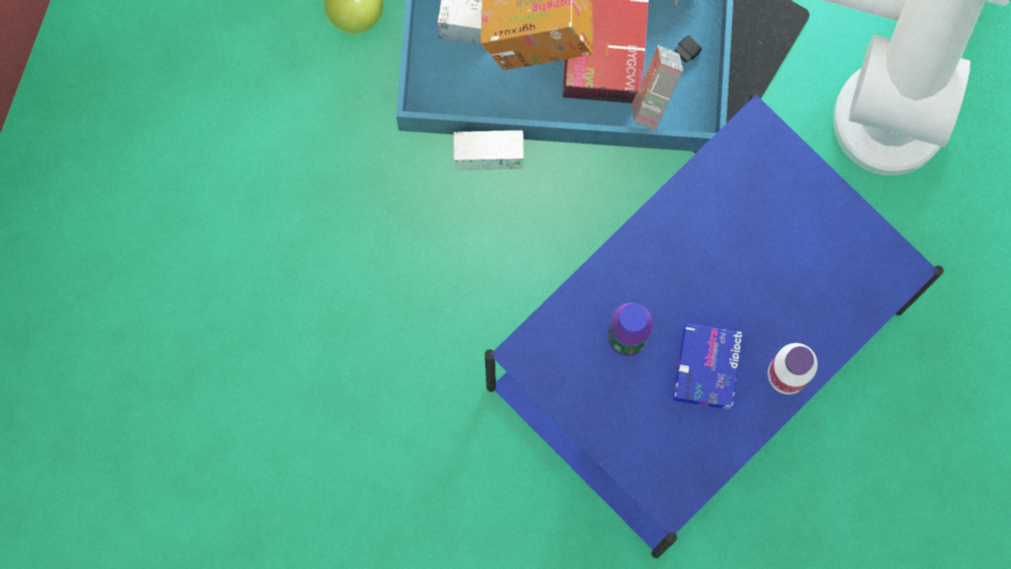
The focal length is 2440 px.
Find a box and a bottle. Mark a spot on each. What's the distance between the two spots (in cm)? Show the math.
Box: at (488, 150), depth ≈ 297.2 cm
Bottle: at (792, 368), depth ≈ 258.8 cm
Gap across the image ≈ 41.1 cm
Depth gap = 297.2 - 258.8 = 38.4 cm
Distance = sqrt(gap across the image^2 + depth gap^2) = sqrt(41.1^2 + 38.4^2) = 56.2 cm
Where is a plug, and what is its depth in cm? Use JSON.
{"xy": [688, 49], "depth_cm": 303.6}
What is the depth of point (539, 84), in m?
3.04
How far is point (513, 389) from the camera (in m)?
2.98
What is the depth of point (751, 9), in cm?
306.3
